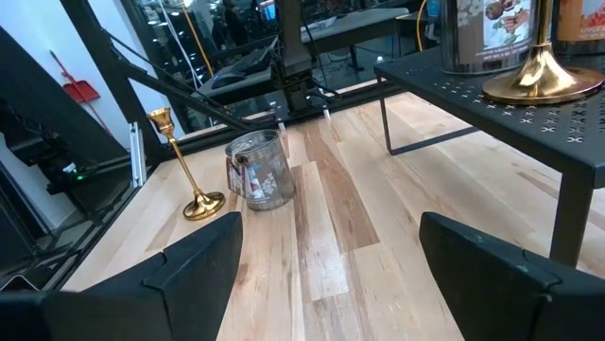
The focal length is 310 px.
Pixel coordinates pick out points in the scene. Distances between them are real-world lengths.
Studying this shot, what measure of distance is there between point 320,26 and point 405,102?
627 millimetres

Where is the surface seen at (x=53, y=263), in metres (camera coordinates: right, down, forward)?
(-0.371, 0.132, 0.437)

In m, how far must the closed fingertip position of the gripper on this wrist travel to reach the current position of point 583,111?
0.166

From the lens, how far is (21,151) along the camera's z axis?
0.677 m

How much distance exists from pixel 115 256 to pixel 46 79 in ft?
10.763

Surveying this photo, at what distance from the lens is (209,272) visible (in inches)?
3.02

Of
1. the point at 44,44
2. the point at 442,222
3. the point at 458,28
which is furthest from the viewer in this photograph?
the point at 44,44

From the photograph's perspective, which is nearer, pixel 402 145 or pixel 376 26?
pixel 402 145

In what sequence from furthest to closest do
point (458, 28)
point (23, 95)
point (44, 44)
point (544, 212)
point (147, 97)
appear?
point (44, 44), point (23, 95), point (147, 97), point (544, 212), point (458, 28)

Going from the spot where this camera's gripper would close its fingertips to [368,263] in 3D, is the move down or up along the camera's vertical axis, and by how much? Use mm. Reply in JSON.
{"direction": "down", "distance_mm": 70}

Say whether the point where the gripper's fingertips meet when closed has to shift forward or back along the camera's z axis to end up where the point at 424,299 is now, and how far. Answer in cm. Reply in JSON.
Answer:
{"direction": "forward", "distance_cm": 13.8}

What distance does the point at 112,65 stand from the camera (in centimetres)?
63.1

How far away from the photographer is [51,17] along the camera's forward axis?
9.655ft

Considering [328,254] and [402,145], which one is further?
[402,145]

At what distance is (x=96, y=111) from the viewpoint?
3.400 meters

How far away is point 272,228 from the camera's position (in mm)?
385

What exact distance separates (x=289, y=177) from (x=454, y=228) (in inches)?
13.36

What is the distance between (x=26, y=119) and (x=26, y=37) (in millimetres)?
3302

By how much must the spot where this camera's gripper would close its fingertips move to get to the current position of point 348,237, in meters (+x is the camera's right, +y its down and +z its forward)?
(0.032, 0.053, 0.227)

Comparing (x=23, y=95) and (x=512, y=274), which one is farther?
(x=23, y=95)

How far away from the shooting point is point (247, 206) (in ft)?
1.479

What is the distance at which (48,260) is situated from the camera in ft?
1.453

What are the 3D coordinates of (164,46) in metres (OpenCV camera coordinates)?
(-1.264, -1.086, 2.628)

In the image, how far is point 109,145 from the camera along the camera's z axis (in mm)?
3175

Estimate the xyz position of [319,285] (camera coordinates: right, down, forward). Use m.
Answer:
(0.009, 0.107, 0.288)

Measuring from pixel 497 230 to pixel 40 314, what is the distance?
33.3 centimetres

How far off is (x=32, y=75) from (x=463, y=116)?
3.500 m
